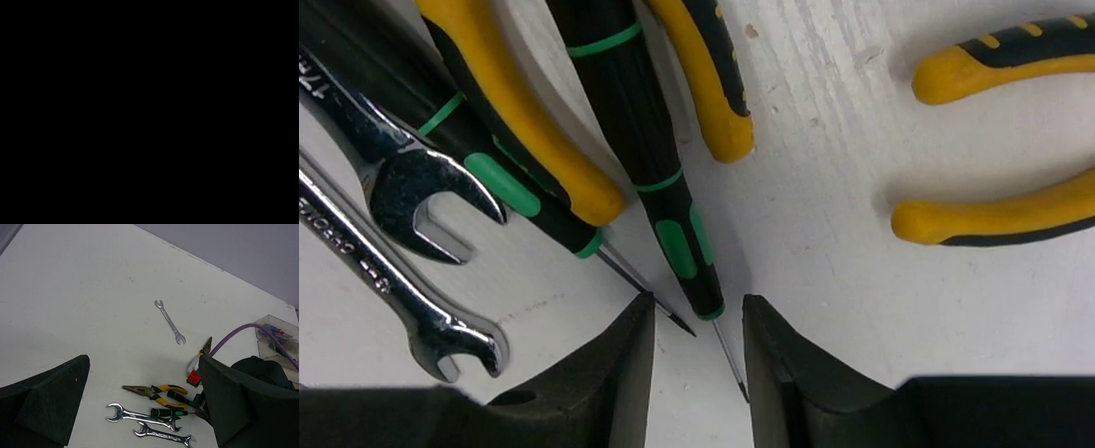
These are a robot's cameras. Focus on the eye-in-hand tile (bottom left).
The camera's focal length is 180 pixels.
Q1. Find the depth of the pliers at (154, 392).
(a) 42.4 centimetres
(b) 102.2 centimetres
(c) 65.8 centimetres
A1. (a) 42.4 centimetres

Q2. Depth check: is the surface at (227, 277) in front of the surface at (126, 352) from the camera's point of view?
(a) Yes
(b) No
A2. (b) No

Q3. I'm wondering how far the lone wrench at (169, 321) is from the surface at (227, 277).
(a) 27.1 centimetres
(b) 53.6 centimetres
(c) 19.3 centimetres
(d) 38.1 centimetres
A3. (d) 38.1 centimetres

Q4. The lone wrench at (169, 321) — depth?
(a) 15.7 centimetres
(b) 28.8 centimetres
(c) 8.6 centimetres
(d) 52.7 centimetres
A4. (d) 52.7 centimetres

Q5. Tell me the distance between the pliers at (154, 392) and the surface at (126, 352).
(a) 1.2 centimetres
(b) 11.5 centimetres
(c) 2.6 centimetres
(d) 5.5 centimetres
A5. (b) 11.5 centimetres

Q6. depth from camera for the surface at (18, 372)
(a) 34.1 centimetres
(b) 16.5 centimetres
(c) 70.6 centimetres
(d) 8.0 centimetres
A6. (a) 34.1 centimetres

